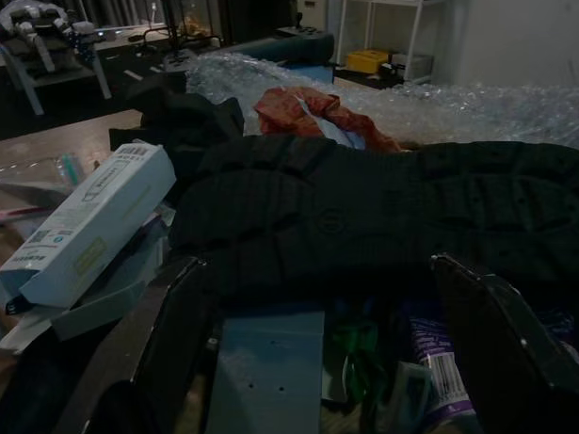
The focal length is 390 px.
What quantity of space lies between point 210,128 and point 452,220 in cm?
18.2

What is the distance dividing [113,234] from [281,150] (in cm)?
10.2

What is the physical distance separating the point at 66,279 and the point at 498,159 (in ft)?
0.68

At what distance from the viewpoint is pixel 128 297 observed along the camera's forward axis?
0.581 feet

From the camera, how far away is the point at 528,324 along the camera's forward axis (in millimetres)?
72

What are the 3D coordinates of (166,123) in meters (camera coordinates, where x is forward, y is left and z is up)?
(0.298, 0.095, 0.072)

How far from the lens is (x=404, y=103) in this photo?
0.982ft

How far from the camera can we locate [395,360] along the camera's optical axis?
0.15 meters

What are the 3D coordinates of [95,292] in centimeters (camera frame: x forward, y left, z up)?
(19.4, 9.8, -3.8)

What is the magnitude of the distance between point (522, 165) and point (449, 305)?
4.28 inches

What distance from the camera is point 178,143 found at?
0.28 m

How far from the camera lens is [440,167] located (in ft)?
0.58

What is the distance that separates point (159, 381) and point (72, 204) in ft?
0.56

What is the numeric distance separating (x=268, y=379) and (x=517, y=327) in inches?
4.03

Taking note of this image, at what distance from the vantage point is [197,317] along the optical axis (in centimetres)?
9.0

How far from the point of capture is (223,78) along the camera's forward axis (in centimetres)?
35.0

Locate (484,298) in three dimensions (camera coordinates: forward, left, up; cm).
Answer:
(7.9, -4.0, -1.7)

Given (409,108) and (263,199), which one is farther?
(409,108)

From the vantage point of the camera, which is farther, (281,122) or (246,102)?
(246,102)

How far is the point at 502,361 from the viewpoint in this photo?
7.4 centimetres

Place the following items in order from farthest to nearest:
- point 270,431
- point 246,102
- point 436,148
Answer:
point 246,102 > point 436,148 > point 270,431

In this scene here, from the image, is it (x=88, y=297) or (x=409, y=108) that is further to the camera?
(x=409, y=108)

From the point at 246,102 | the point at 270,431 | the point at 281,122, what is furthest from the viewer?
the point at 246,102
